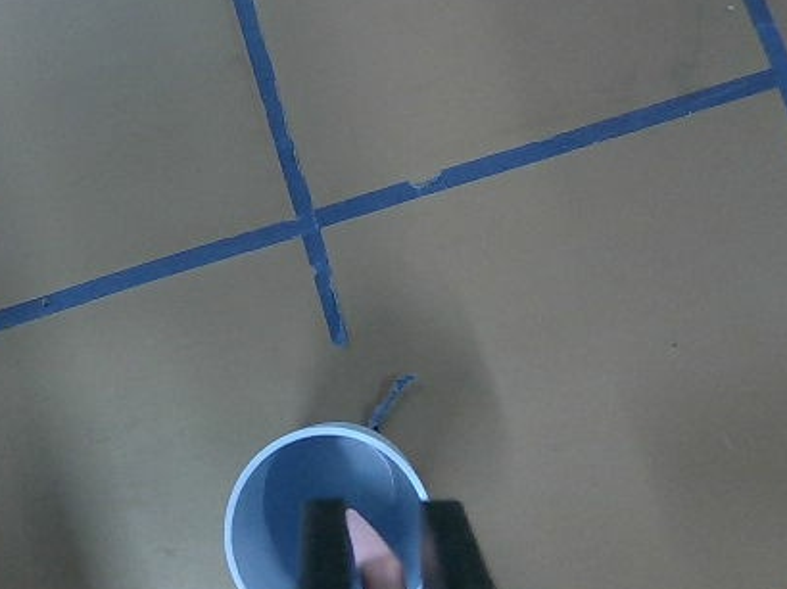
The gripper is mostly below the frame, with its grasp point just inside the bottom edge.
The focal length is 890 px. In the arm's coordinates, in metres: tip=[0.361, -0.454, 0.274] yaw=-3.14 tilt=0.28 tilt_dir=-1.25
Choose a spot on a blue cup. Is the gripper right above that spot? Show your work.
Blue cup: pixel (346, 463)
Where the gripper would land: (392, 466)
Offset right in the picture ≈ -0.022 m
Offset up in the picture ≈ -0.004 m
Picture right, in the arm's axes = (cos(yaw), sin(yaw)) = (cos(-3.14), sin(-3.14)) = (-1.000, -0.002)
Picture up, in the arm's axes = (-sin(yaw), cos(yaw)) = (0.002, -1.000)
Move = offset right * picture right + offset up * picture up = -0.022 * (-1.000, -0.002) + (-0.004) * (0.002, -1.000) = (0.022, 0.004) m
Goal = tip + move = (0.361, -0.454) + (0.022, 0.004) = (0.383, -0.450) m
Length of the move = sqrt(0.022^2 + 0.004^2) = 0.022 m
Lined up (within 0.02 m)? 0.022 >= 0.02, so no
